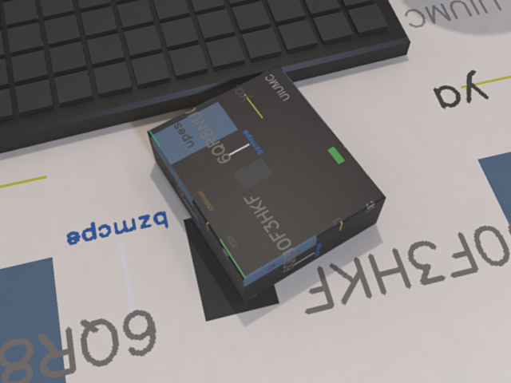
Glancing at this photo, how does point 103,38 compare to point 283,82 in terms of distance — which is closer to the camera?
point 283,82

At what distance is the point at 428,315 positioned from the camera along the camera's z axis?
267mm

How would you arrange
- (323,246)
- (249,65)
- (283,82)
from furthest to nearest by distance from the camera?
(249,65)
(283,82)
(323,246)

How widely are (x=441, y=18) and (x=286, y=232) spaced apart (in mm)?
168

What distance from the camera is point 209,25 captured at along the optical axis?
32.1 cm

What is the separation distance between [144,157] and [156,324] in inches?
3.27

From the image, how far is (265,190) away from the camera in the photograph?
0.870 ft

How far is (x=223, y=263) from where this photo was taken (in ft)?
0.89

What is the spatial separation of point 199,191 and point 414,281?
0.10m

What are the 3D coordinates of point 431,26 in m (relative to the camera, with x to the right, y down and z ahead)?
(0.096, -0.090, 0.342)

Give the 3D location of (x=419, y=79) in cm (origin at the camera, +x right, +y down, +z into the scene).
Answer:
(8.5, -5.8, 32.6)

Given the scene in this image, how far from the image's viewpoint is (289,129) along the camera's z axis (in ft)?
0.92

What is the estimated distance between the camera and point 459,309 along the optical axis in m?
0.27

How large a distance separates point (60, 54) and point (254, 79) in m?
0.10

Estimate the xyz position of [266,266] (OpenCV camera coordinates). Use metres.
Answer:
(0.004, 0.030, 0.249)

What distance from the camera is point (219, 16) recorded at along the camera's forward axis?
32.4 cm

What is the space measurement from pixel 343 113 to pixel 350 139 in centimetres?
1.5

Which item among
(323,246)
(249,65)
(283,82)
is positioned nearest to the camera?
(323,246)

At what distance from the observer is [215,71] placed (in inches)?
12.26

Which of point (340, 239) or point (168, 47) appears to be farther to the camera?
point (168, 47)

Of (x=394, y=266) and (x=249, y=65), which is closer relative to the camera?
(x=394, y=266)

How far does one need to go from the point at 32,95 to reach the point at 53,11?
0.176 feet

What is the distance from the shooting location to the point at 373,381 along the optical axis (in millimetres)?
255
